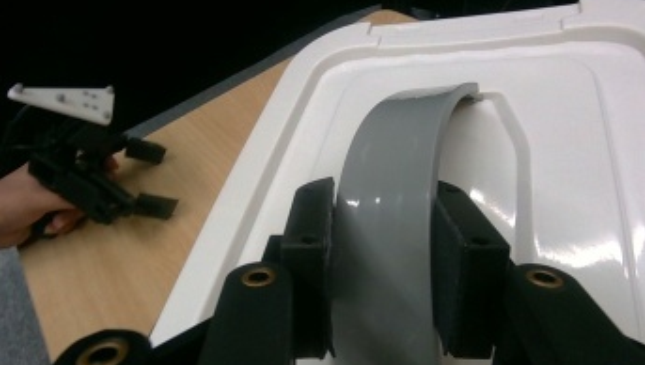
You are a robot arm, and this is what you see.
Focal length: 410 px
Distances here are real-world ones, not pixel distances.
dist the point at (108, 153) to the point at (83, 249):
10 cm
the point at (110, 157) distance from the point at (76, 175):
8 cm
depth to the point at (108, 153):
44 cm
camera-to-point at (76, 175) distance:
37 cm
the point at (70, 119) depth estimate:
37 cm
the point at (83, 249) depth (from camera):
42 cm
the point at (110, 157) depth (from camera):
45 cm
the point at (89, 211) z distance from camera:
37 cm
